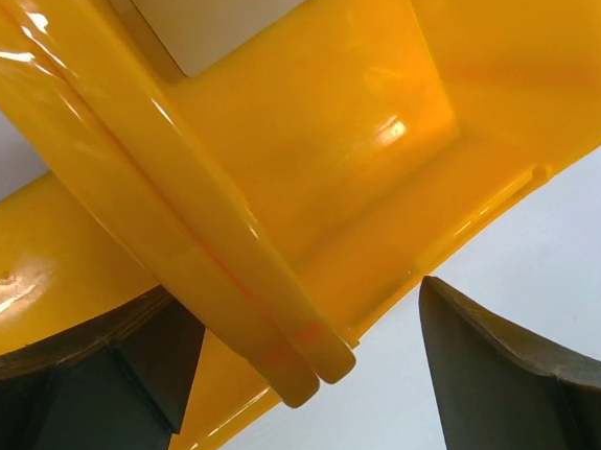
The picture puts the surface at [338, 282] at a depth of 17.0 cm.
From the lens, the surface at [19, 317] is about 15.5 cm away.
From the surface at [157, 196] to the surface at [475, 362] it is 7.0 cm.
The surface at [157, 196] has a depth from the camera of 8.7 cm.
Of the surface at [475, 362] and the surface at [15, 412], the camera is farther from the surface at [475, 362].
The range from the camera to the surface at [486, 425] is 8.3 cm.
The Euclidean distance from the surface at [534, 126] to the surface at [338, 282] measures 9.4 cm.
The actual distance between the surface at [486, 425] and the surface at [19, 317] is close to 14.8 cm.
